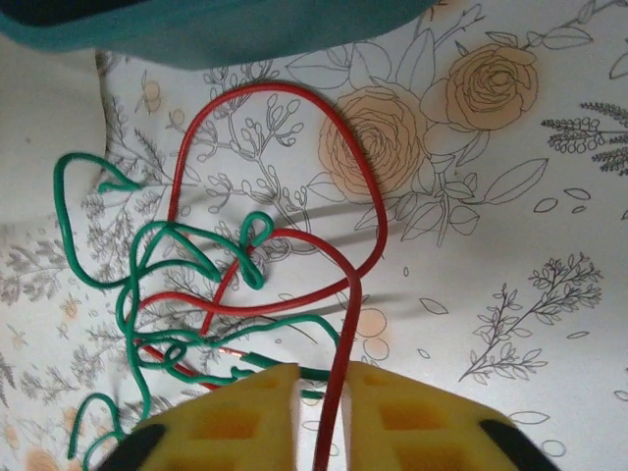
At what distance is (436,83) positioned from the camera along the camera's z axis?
12.4 cm

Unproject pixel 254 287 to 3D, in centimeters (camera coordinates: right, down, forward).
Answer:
(-2.6, 2.2, 15.9)

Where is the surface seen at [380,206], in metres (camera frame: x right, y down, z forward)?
(0.022, -0.010, 0.134)

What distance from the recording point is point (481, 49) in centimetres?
11.8

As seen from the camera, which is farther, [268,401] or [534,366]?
[534,366]

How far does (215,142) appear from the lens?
0.534ft

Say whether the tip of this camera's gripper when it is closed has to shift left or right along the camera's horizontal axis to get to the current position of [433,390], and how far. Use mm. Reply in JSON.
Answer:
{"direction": "right", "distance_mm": 21}

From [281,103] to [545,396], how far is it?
136 mm

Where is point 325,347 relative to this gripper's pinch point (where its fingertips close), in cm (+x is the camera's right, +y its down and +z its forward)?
(0.2, 0.9, 5.7)

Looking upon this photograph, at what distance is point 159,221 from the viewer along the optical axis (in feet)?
0.59

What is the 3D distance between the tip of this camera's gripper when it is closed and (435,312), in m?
0.06

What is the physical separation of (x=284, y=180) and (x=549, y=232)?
93mm

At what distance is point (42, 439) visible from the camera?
9.48 inches

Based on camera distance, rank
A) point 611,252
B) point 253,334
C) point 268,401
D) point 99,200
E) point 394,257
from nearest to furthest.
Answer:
point 268,401 < point 611,252 < point 394,257 < point 253,334 < point 99,200

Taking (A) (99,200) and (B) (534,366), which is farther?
(A) (99,200)

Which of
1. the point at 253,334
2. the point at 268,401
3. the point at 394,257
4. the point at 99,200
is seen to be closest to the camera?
the point at 268,401

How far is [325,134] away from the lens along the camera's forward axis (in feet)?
0.47

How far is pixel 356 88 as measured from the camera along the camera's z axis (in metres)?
0.14

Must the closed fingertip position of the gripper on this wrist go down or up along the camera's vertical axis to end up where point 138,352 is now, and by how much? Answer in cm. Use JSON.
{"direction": "down", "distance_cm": 2.4}

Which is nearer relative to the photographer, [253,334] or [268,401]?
[268,401]

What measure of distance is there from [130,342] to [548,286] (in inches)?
7.15

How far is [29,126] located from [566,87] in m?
0.19

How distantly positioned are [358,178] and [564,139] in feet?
0.21

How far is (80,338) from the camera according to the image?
0.21 meters

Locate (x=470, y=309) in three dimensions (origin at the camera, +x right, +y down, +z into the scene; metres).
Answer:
(0.051, 0.025, 0.127)

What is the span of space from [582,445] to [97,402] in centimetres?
22.9

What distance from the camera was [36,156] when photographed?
153 mm
